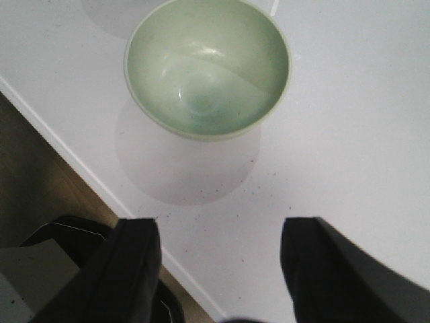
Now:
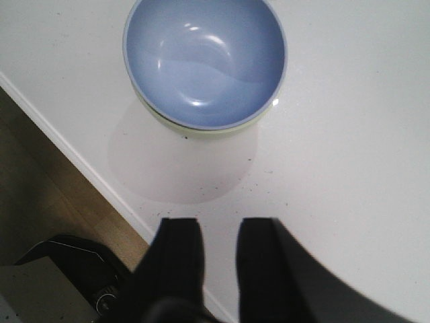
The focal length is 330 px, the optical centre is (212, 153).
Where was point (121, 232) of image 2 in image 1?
hidden
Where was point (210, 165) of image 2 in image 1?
[211, 167]
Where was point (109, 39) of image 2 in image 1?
[105, 29]
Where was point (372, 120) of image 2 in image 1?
[382, 118]
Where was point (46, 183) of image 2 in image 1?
[49, 164]
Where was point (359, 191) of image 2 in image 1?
[366, 194]
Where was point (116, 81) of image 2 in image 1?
[112, 75]
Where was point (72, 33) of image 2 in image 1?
[65, 23]
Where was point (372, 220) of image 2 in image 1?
[378, 225]
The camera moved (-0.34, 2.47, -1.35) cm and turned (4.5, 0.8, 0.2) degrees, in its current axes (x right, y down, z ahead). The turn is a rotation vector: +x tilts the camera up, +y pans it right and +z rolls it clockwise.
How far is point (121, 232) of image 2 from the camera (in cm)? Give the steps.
In image 1: hidden, so can't triangulate
Estimated depth: about 97.1 cm
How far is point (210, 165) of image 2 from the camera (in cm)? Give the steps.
In image 1: (211, 167)
Lens distortion: small
Without the rotation = (211, 167) rotated by (-4.5, -0.8, -0.2) degrees = (206, 193)
Parallax in y = 193 - 165 = 28 px
Pixels from centre = 193 - 153 = 40 px
Depth = (focal length * move down - pixels from centre * move ahead) / parallax = (330 * 2.47 - 40 * (-1.35)) / 28 = (815.1 - (-54)) / 28 = 869.1 / 28 = 31.0 cm
